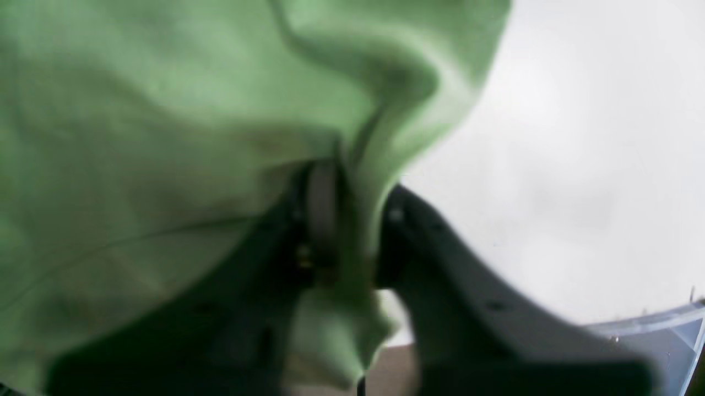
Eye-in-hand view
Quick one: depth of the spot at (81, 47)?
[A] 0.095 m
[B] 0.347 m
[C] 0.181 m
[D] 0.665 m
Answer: [A] 0.095 m
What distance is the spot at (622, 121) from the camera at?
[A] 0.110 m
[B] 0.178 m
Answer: [A] 0.110 m
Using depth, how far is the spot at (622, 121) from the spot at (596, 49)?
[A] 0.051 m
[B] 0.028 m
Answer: [B] 0.028 m
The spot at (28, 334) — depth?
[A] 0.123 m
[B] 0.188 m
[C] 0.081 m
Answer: [A] 0.123 m
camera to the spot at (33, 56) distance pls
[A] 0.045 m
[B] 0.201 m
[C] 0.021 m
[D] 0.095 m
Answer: [D] 0.095 m
